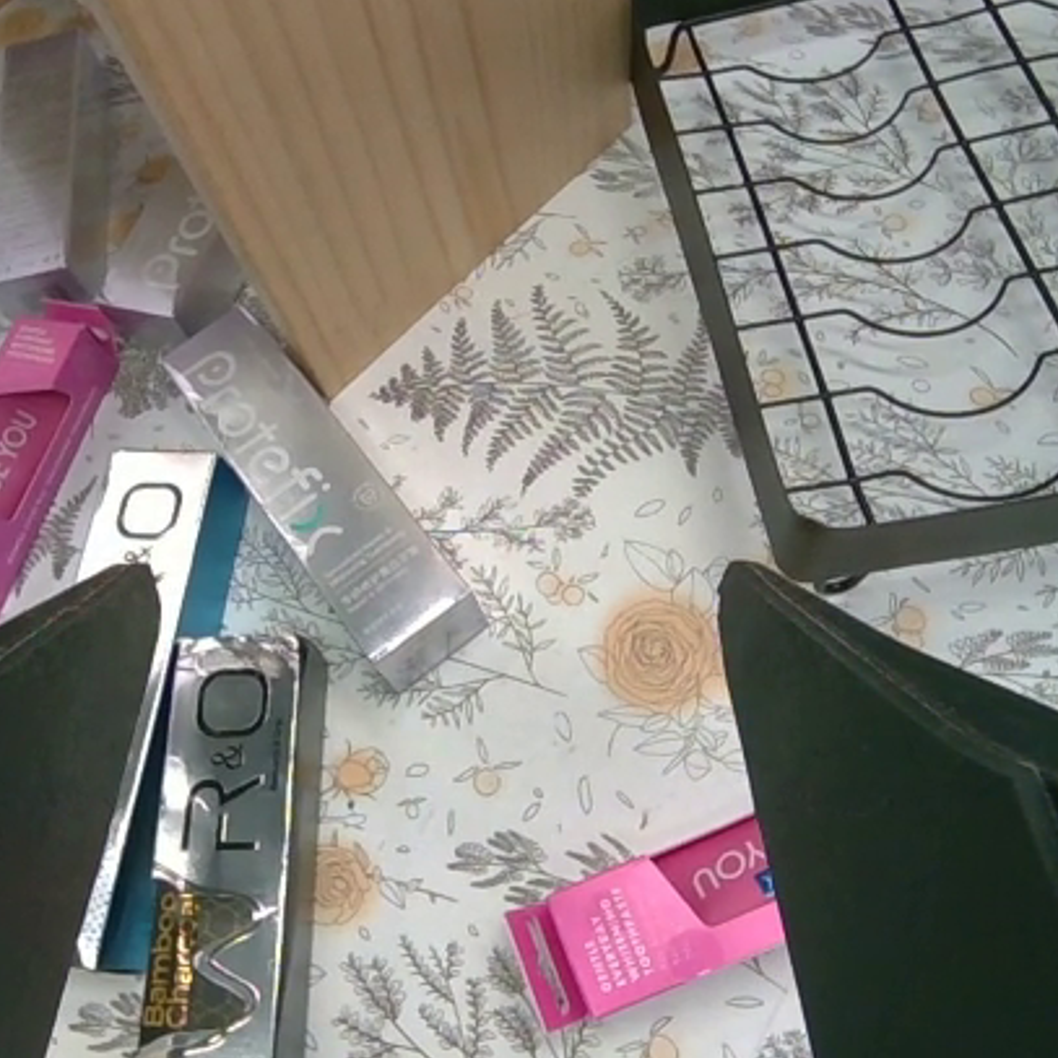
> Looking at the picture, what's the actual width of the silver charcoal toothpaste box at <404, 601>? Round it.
4 cm
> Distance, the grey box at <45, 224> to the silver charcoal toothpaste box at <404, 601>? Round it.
27 cm
